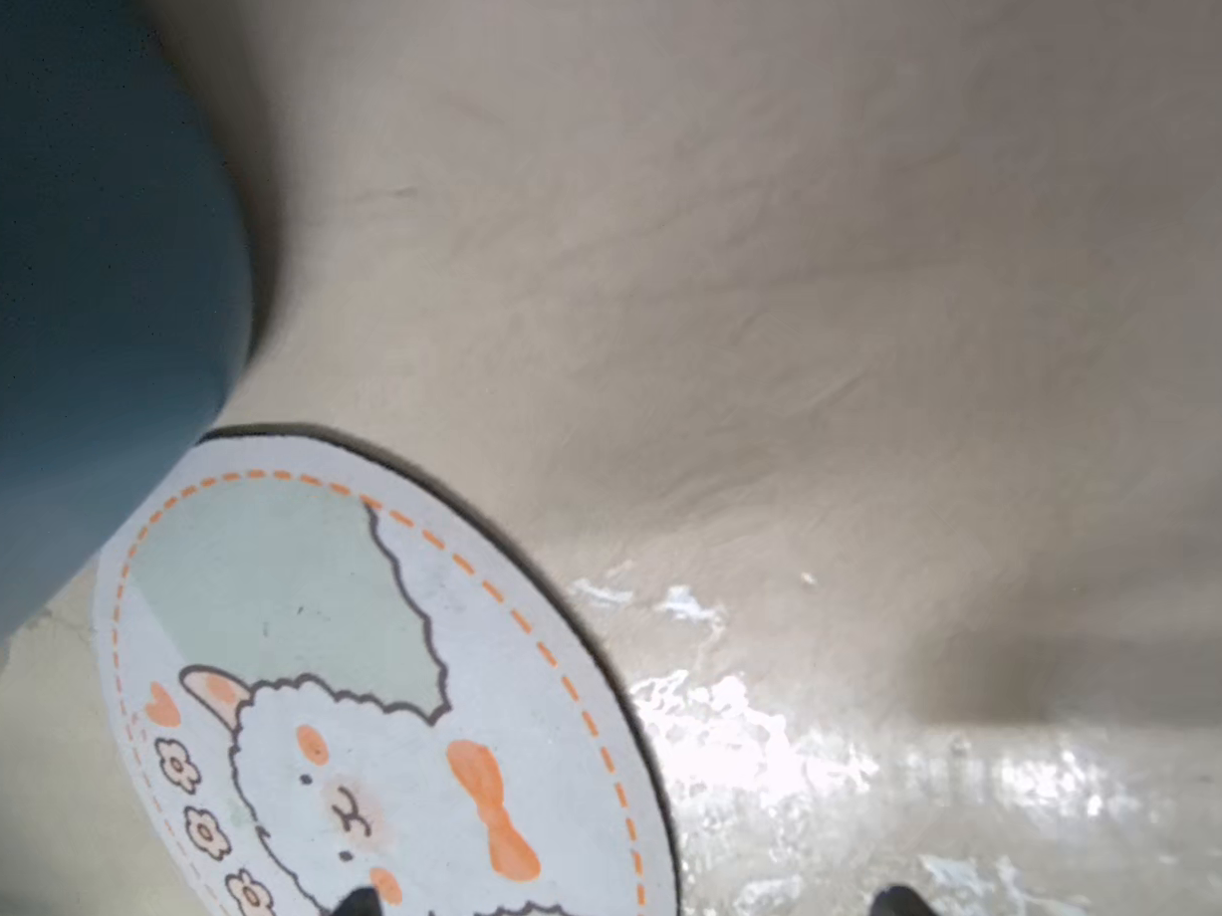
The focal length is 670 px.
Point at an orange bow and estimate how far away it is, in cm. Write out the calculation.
Position in the image: (512, 855)
Edge pixels: (463, 741), (524, 882)
Apparent size = √((524 - 463)² + (882 - 741)²) = 154 px
Real size ≈ 3.7 cm
Depth = focal length × real size / apparent size = 670 × 3.7 / 154 = 16.1 cm
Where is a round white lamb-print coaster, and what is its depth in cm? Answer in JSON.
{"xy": [372, 727], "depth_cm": 16.9}
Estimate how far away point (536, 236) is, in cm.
11.4
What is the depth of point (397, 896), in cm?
18.7
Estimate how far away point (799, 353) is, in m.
0.105
